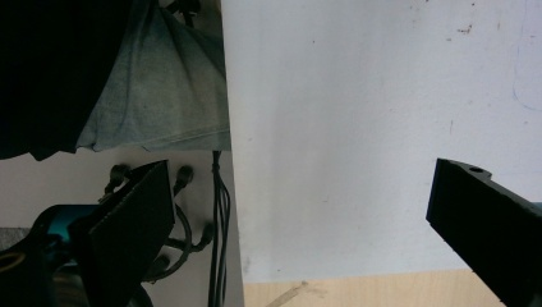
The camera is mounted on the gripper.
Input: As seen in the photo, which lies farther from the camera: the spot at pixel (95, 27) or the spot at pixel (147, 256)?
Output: spot at pixel (95, 27)
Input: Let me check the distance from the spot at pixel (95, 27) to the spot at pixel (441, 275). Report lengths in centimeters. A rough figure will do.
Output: 51
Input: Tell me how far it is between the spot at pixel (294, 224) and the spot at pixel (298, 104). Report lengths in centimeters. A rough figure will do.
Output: 13
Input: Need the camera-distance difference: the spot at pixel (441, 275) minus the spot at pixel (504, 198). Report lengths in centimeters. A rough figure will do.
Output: 30
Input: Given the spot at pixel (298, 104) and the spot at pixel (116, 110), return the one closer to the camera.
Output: spot at pixel (298, 104)
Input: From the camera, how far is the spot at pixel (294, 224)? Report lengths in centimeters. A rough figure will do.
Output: 32
